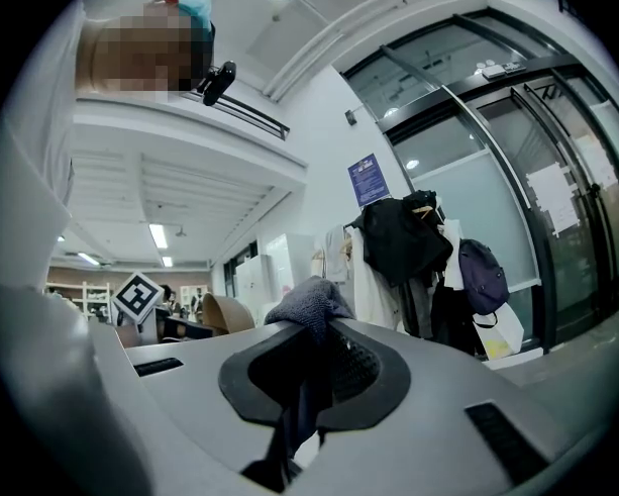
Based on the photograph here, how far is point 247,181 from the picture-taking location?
6.496ft

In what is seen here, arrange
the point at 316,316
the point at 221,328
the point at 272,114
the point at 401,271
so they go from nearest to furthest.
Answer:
the point at 316,316, the point at 221,328, the point at 401,271, the point at 272,114

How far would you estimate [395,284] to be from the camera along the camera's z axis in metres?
0.681

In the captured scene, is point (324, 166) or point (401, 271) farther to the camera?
point (324, 166)

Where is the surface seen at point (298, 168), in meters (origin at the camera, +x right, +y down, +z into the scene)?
(-0.153, -1.033, 1.837)

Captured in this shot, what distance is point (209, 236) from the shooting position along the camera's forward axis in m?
3.473

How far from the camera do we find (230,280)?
4653mm

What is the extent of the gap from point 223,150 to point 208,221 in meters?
2.121

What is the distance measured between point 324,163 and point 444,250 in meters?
1.546

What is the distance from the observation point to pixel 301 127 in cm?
200.7

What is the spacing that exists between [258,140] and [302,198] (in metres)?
0.850

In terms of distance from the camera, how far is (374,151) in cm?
118.9

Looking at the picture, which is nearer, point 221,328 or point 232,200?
point 221,328

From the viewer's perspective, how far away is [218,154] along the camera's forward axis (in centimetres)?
117.0

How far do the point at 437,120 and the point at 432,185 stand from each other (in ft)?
2.732

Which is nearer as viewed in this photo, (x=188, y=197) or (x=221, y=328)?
(x=221, y=328)

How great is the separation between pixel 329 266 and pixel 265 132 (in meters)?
1.607

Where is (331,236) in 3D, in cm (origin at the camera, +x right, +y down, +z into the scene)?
(17.5, -8.7, 118.7)

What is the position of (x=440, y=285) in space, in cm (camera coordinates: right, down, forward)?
(67.7, 20.1, 62.5)

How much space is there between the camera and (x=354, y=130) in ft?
4.380

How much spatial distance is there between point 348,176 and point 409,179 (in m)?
0.591

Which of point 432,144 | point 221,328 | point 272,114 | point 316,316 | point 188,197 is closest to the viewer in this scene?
point 316,316

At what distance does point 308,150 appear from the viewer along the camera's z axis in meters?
1.855
